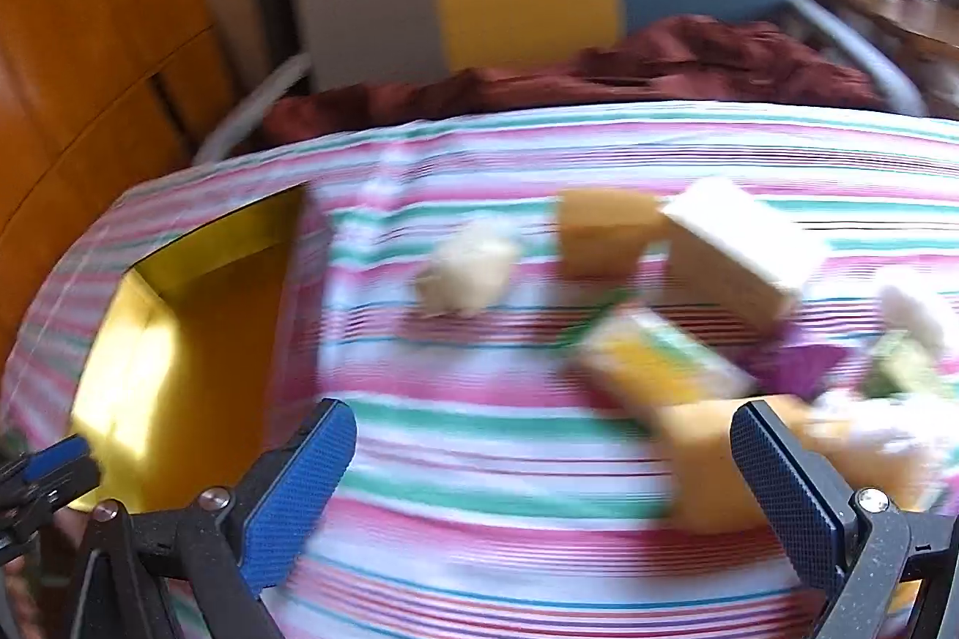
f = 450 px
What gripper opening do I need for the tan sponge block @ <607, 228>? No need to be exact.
65 mm
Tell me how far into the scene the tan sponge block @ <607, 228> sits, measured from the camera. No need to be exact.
267 mm
